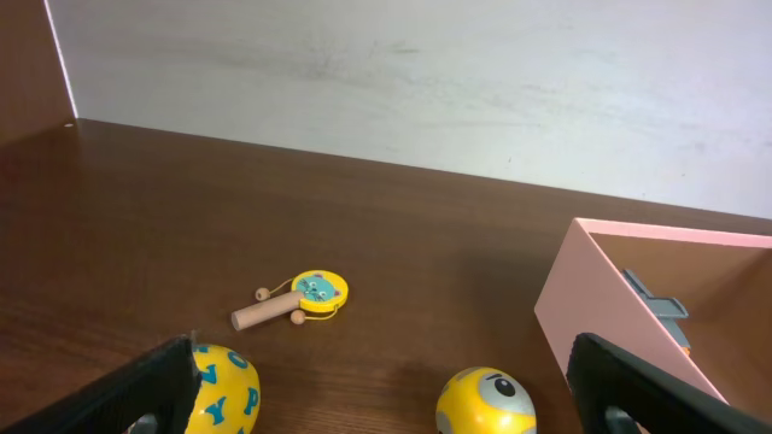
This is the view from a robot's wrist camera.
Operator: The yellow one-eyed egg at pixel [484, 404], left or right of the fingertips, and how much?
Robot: Right by 5.4 centimetres.
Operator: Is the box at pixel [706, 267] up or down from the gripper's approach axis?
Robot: Down.
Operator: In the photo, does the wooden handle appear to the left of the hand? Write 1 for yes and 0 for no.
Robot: 1
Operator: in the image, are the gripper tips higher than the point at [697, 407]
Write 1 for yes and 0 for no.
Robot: 1.
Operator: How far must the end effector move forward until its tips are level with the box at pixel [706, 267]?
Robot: About 21.5 centimetres.
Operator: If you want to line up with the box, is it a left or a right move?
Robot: Right.
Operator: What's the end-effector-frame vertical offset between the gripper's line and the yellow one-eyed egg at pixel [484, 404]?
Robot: Down by 11.5 centimetres.
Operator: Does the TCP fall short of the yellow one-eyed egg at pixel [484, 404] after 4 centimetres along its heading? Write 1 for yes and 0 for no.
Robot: 1
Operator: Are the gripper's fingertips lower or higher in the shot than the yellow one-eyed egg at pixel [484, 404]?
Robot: Higher.
